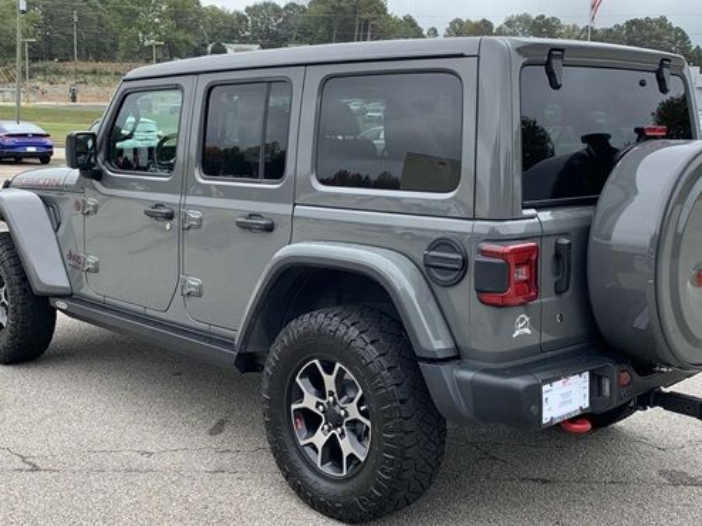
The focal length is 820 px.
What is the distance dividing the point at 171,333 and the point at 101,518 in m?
1.11

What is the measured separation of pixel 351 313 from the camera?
3.33m

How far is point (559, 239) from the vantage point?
3095 millimetres

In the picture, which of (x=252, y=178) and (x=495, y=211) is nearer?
(x=495, y=211)

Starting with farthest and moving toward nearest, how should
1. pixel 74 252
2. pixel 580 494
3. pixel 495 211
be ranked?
pixel 74 252
pixel 580 494
pixel 495 211

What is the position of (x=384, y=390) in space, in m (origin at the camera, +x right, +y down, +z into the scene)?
(0.13, 0.48, 3.10)

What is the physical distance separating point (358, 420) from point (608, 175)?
1406 millimetres

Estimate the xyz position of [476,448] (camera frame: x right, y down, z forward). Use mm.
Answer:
(641, 946, 4207)

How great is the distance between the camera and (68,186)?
16.3 feet

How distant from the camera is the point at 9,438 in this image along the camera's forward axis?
4188mm

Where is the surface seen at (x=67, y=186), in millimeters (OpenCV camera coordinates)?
(-1746, -469, 4998)

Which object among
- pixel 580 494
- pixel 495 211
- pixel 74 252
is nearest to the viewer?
pixel 495 211

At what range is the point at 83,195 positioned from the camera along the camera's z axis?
192 inches

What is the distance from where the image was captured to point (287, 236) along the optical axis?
3621 millimetres

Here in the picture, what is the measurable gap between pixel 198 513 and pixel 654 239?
2.12 meters

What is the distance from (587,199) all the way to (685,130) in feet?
3.30

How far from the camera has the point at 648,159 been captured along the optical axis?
10.3 feet

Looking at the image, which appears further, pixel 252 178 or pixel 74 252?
pixel 74 252

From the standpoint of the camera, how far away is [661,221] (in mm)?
2964

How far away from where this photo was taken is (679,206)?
300 cm

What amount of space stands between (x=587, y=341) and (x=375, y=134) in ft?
3.91

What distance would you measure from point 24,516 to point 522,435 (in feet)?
8.14

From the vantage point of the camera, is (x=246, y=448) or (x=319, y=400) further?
(x=246, y=448)
